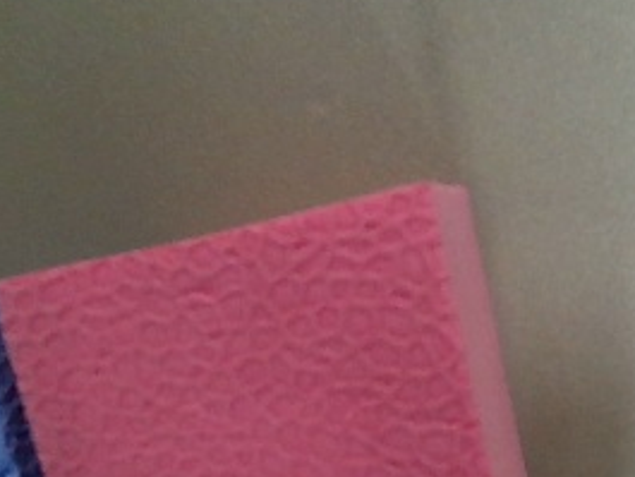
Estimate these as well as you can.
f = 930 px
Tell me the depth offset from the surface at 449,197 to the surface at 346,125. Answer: The surface at 346,125 sits 41mm further back.
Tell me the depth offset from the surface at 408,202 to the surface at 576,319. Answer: The surface at 576,319 sits 52mm further back.
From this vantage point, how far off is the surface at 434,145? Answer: Looks like 170mm.
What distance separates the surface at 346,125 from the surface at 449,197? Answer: I get 46mm.
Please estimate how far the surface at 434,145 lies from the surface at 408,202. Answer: They're about 60mm apart.
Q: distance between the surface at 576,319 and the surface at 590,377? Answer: Close to 11mm.
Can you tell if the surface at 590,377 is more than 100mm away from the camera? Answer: Yes
